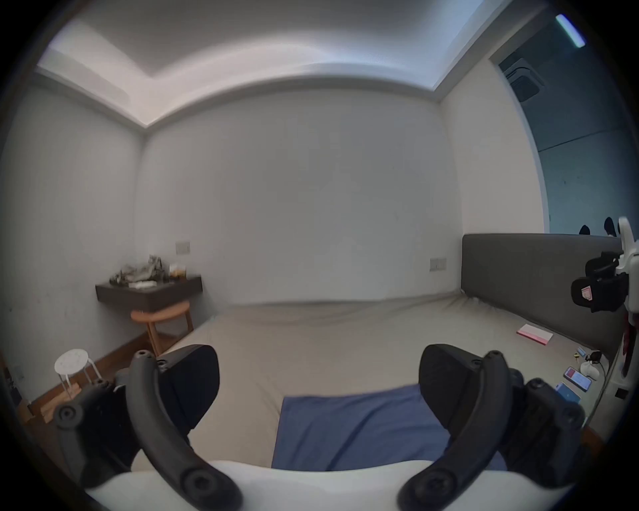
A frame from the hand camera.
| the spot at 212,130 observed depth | 4 feet |
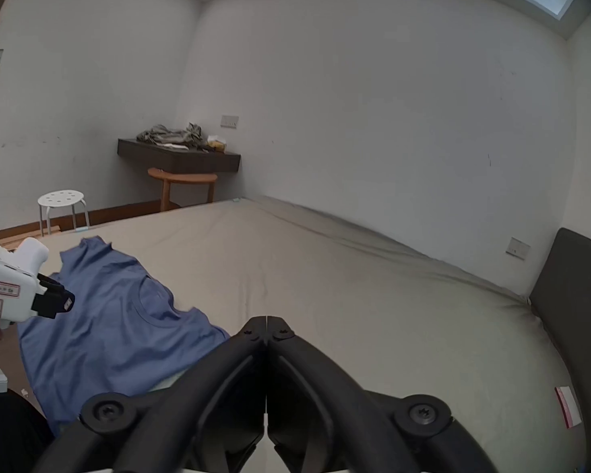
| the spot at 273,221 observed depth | 4 feet |
